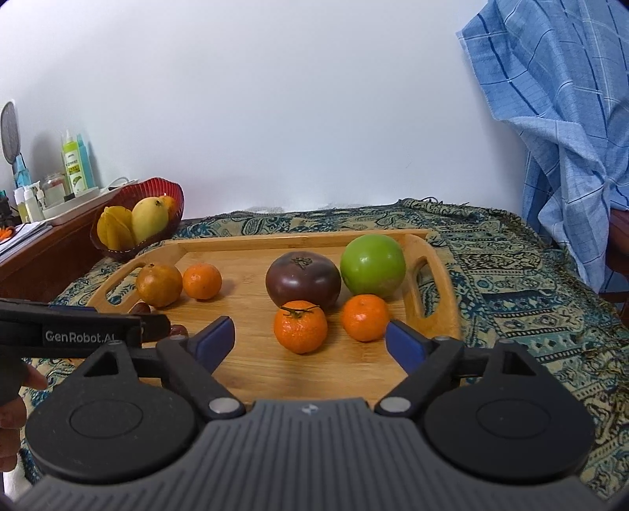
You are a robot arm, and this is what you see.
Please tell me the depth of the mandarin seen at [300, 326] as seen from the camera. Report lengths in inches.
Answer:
7.9in.
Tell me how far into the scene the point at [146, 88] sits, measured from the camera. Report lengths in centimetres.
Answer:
59.5cm.
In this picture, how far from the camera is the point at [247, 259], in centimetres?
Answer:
36.9cm.
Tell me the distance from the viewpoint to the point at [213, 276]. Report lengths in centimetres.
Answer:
28.6cm.
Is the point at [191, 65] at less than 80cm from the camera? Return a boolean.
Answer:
True
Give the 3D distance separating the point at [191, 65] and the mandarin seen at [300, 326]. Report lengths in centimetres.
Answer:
67.6cm.
